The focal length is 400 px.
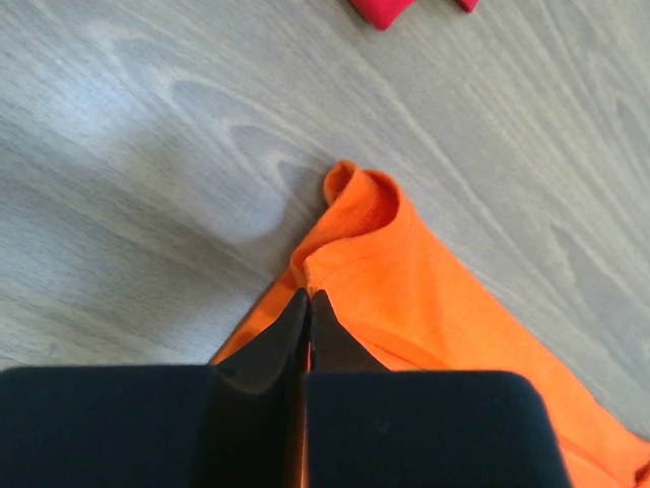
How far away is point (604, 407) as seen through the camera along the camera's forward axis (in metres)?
0.322

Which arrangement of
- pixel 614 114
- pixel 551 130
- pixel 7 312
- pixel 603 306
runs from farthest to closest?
pixel 603 306, pixel 614 114, pixel 551 130, pixel 7 312

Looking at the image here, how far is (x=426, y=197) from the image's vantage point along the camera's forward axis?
8.06 inches

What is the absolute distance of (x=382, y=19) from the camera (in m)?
0.160

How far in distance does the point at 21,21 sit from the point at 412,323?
0.198 metres

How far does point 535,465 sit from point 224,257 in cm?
15.0

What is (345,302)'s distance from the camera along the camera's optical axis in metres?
0.186

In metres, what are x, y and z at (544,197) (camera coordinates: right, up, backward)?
(0.134, 0.032, -0.244)

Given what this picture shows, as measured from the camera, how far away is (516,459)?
2.9 centimetres

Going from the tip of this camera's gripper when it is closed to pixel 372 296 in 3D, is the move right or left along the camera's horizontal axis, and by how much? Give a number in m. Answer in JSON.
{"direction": "right", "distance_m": 0.028}

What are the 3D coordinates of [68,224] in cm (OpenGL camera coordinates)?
(-9.2, 0.9, -14.0)

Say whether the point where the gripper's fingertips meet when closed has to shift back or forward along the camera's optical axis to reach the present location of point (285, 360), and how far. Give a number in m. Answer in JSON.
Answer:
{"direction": "back", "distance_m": 0.064}

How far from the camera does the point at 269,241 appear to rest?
174 millimetres

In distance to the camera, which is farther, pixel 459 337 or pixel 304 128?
pixel 459 337

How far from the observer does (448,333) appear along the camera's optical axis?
0.715ft

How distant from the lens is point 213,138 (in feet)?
0.511

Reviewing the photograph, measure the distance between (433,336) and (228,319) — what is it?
0.360 feet

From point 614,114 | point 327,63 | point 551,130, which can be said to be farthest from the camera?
point 614,114

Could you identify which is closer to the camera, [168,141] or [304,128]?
[168,141]

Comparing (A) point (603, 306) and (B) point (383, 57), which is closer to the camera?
(B) point (383, 57)

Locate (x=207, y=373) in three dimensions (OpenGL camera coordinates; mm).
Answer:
(-12, -13, -41)

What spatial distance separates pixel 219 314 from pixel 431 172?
124 millimetres

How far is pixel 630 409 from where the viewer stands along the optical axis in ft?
1.115

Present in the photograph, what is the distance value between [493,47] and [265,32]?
0.402 ft

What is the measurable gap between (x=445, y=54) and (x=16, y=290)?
207mm

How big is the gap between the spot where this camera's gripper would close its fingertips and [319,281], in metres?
0.022

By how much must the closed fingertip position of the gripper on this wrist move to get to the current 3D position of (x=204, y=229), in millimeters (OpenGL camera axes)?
(-43, 27, -12)
